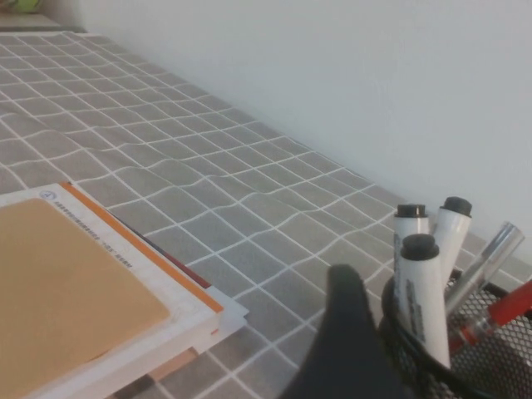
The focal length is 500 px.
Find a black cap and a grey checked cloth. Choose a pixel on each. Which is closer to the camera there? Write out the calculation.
Black cap: pixel (420, 247), depth ≈ 20.8 cm
Grey checked cloth: pixel (253, 209), depth ≈ 49.1 cm
Depths: 20.8 < 49.1
Answer: black cap
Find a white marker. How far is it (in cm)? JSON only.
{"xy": [453, 222], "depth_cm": 25.4}
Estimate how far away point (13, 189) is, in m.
0.426
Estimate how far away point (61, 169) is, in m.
0.475
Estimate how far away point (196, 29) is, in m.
0.760
